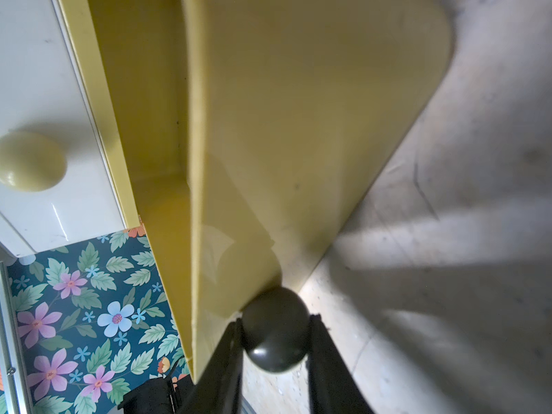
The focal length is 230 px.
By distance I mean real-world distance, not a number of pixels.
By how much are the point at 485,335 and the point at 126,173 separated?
0.198 meters

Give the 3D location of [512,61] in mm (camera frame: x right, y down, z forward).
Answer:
(46, -27, 46)

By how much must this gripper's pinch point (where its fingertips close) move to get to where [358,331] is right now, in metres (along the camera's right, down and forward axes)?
(0.037, 0.000, 0.004)

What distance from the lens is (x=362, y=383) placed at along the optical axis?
106mm

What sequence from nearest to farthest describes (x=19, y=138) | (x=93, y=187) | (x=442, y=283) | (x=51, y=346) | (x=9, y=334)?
(x=442, y=283) → (x=19, y=138) → (x=93, y=187) → (x=9, y=334) → (x=51, y=346)

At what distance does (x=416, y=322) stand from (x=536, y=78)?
0.217 feet

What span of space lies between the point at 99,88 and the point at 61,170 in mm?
47

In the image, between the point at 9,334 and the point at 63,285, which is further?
the point at 63,285

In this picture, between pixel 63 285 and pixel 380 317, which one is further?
pixel 63 285

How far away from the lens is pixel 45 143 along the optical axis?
0.381 ft

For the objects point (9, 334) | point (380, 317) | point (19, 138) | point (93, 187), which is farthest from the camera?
point (9, 334)

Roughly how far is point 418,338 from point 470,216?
4.3 cm

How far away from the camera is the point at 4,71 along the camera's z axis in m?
0.097

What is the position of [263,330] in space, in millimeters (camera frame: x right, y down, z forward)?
(-4, 41, 83)

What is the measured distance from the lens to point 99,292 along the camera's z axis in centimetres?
69.2

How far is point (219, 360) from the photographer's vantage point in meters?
0.072

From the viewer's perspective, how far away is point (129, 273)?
29.05 inches

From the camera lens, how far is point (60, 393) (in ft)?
1.997

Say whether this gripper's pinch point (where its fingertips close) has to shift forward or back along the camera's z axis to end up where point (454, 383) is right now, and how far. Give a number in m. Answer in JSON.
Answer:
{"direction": "back", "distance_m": 0.024}

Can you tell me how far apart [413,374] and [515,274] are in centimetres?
5.0

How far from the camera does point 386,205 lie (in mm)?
76

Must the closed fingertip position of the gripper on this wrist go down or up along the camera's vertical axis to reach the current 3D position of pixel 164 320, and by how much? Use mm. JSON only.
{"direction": "down", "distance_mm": 299}

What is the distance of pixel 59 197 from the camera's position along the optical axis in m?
0.153

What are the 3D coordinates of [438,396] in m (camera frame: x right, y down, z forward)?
(0.052, 0.057, 0.077)

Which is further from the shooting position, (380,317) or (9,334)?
(9,334)

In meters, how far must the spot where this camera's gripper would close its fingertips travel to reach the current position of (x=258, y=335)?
0.015
